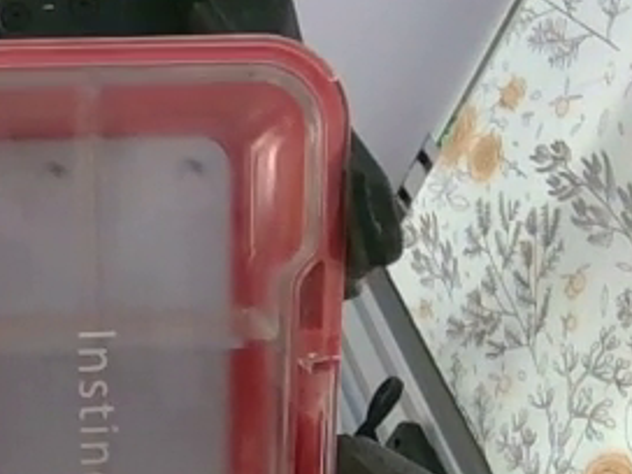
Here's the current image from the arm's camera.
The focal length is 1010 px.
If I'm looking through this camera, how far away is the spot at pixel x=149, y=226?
approximately 13.6 cm

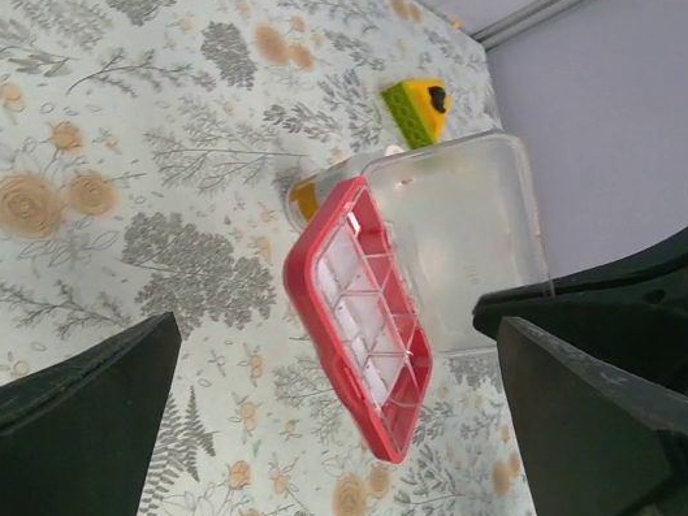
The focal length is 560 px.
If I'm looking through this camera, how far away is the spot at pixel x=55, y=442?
approximately 8.6 cm

